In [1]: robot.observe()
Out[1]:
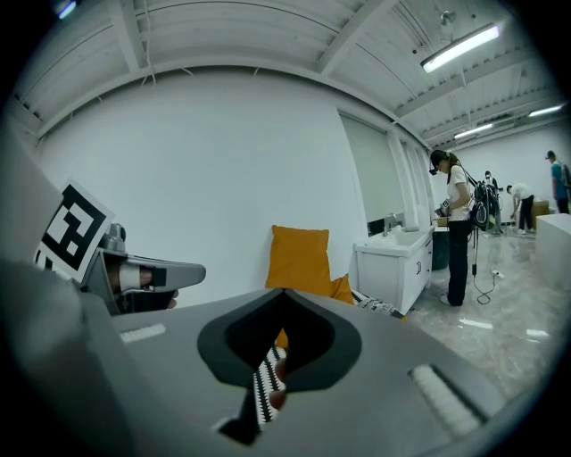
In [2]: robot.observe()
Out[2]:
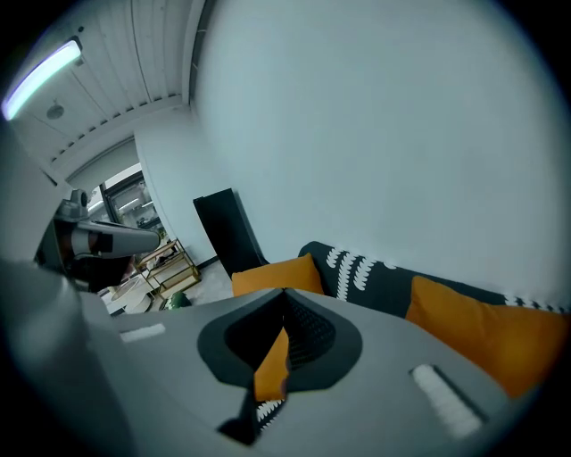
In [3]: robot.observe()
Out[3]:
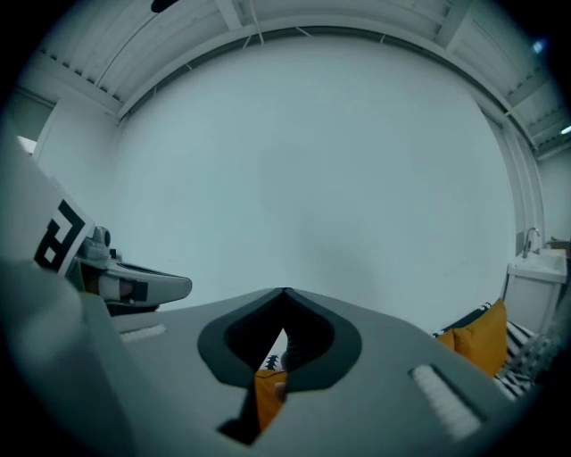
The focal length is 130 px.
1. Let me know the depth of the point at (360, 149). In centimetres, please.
42.0
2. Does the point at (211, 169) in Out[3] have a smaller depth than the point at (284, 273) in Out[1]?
Yes
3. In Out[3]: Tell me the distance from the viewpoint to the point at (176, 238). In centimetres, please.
52.7
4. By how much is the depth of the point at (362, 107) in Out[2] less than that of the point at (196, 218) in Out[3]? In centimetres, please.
27.1
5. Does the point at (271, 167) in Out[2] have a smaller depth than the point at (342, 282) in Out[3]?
No
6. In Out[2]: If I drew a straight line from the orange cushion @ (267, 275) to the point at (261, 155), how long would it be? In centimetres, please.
61.1
